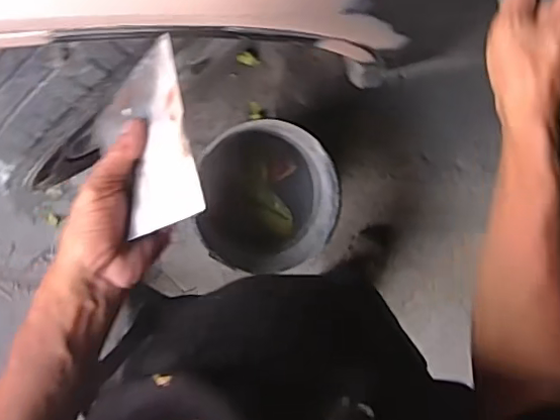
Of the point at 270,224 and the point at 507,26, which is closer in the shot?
the point at 507,26

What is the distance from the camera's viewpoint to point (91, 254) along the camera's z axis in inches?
16.30

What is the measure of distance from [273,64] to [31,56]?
754mm

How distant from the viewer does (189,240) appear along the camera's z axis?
1.42 metres

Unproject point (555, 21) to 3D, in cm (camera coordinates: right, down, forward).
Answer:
(19.4, -13.3, 40.0)

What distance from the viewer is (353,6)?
0.62 meters

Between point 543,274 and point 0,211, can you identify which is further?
point 0,211

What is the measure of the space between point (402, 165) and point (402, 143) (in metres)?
0.05

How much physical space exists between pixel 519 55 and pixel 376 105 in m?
0.99

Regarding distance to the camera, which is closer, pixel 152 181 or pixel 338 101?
pixel 152 181

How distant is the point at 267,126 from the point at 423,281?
1.973ft

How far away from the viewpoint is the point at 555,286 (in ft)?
1.40

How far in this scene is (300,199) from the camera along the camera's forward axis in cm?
131.5

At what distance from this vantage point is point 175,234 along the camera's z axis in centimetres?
141.1

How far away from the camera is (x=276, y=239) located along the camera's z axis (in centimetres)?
134.8

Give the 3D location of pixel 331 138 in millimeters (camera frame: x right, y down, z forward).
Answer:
(130, -182, 1448)

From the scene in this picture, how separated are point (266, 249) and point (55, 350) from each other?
942 millimetres

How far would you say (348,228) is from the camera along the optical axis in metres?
1.49

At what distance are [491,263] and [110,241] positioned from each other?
295 millimetres

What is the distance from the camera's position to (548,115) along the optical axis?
16.06 inches

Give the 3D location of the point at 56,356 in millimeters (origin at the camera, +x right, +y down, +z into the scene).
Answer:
(-162, 107, 412)
